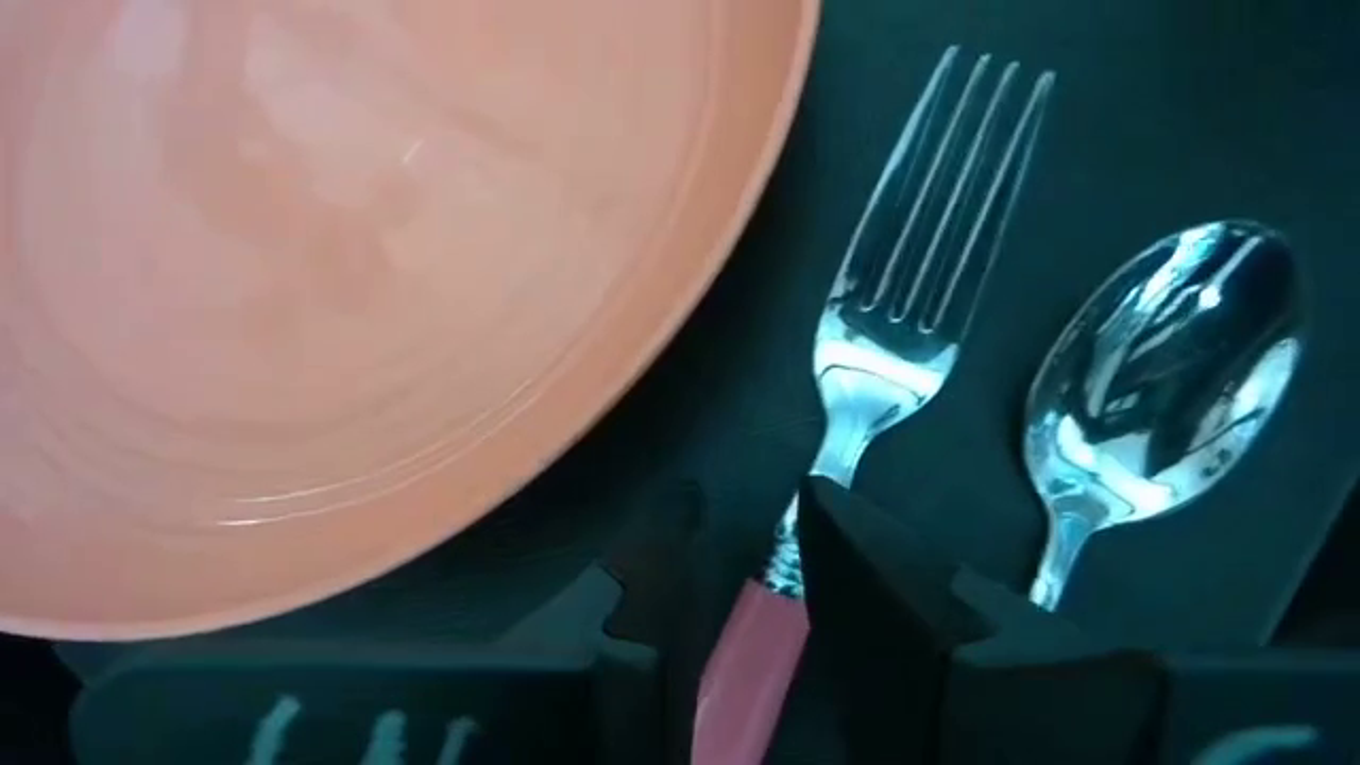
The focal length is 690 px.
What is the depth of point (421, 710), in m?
0.04
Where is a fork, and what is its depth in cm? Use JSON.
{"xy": [902, 256], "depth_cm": 13.9}
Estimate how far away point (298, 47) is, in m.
0.17
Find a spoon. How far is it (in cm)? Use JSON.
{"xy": [1159, 394], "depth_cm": 12.3}
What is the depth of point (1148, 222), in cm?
13.1
